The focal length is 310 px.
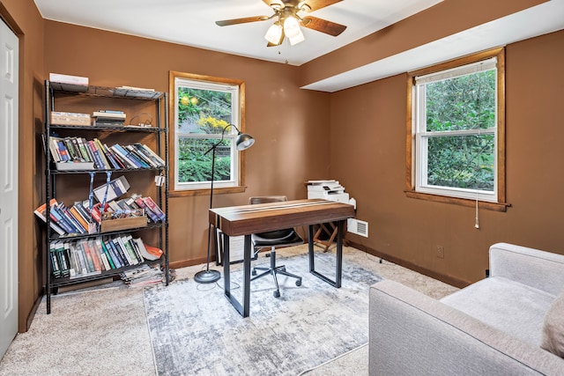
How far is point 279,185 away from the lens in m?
4.20

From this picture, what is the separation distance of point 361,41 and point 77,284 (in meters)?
3.65

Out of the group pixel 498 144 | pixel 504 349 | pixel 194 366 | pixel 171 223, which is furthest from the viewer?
pixel 171 223

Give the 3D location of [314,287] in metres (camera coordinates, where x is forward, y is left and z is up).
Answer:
(2.97, -0.31, -0.95)

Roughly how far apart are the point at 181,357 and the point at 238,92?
2907 mm

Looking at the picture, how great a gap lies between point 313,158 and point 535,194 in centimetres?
258

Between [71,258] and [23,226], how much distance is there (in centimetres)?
65

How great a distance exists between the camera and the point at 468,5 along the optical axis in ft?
7.52

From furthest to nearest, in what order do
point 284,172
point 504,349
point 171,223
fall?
point 284,172
point 171,223
point 504,349

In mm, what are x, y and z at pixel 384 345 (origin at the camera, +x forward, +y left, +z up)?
(1352, -445, -684)

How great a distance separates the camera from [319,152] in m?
4.52

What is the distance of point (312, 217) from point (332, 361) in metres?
1.15

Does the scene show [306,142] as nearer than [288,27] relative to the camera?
No

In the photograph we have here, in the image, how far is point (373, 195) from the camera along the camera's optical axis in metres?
3.95

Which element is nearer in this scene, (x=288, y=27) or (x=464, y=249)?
(x=288, y=27)

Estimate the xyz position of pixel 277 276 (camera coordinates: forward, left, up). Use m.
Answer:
(3.26, 0.05, -0.92)

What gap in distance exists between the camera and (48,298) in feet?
7.98

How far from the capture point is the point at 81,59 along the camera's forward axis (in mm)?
2930

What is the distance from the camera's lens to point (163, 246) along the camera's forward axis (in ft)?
11.1

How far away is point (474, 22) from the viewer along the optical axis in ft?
7.45

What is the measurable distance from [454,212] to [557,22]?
166cm

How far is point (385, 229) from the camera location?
3.79 metres

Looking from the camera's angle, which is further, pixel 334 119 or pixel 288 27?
pixel 334 119
